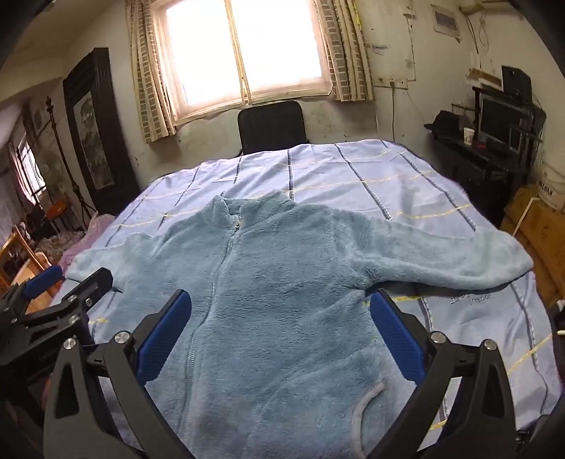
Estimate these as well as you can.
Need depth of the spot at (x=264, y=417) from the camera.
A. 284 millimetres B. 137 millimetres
B. 137 millimetres
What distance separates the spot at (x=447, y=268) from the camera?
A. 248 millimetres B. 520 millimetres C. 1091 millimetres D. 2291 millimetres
A. 248 millimetres
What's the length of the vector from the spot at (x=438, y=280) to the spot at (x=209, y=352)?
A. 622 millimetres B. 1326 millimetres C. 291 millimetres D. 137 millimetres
C. 291 millimetres
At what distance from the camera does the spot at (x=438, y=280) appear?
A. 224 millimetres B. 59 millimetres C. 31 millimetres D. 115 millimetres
A. 224 millimetres
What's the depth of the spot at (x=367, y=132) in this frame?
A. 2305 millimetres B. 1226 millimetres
B. 1226 millimetres
